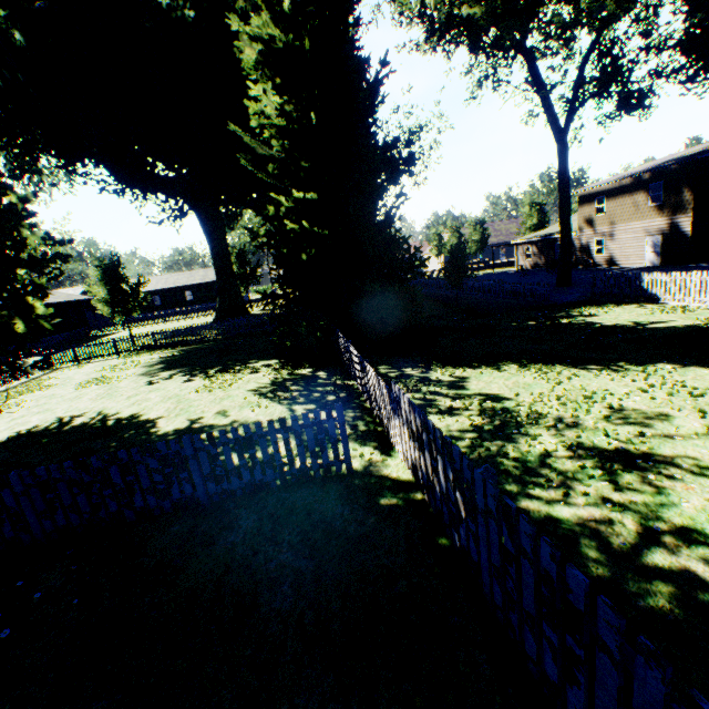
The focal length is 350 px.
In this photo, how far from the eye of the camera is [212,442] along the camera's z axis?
5762 millimetres

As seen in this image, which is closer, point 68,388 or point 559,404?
point 559,404

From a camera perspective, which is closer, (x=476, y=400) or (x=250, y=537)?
(x=250, y=537)

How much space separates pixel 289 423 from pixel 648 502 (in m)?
6.90

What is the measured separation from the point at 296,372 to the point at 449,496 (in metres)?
9.77

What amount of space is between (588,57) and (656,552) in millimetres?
29745

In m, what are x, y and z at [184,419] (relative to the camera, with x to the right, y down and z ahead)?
(-4.93, 1.88, 10.28)

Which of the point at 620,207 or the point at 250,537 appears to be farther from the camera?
the point at 620,207

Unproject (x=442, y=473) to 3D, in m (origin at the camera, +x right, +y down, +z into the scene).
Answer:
(1.05, 1.43, 4.24)

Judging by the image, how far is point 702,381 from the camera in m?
7.70

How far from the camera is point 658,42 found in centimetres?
1959

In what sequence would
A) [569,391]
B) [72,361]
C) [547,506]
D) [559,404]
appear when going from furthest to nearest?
[72,361]
[569,391]
[559,404]
[547,506]

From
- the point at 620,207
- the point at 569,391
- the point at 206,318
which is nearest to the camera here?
the point at 569,391

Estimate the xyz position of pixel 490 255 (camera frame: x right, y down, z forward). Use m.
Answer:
(27.11, -19.81, 70.81)

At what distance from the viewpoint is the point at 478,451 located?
6.40 metres

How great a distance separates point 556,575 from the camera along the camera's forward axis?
2338 mm

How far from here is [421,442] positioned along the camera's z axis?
4883mm

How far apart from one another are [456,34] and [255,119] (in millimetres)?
19148

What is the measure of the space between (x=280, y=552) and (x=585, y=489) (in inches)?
172

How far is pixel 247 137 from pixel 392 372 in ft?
32.9

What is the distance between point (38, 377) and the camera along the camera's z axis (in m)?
20.8

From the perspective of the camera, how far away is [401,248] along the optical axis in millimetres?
28484

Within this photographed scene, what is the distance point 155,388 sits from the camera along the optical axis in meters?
14.2
